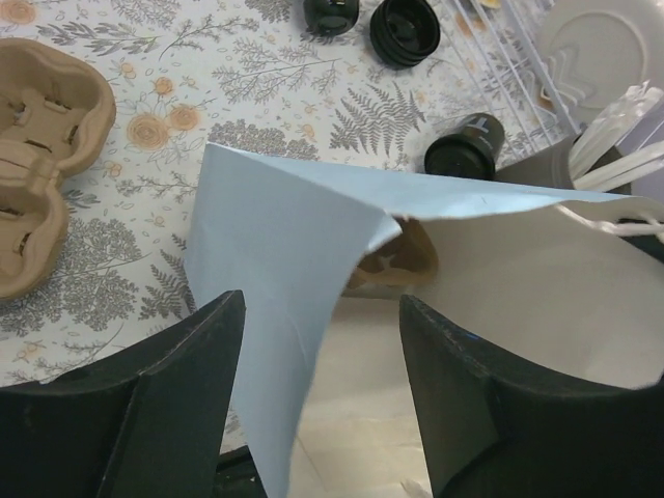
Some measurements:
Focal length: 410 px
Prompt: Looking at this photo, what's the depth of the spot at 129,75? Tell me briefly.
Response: 41.9 centimeters from the camera.

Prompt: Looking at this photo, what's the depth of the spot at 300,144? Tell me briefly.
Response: 48.1 centimeters from the camera.

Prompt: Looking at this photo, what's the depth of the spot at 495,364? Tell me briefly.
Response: 8.2 centimeters from the camera.

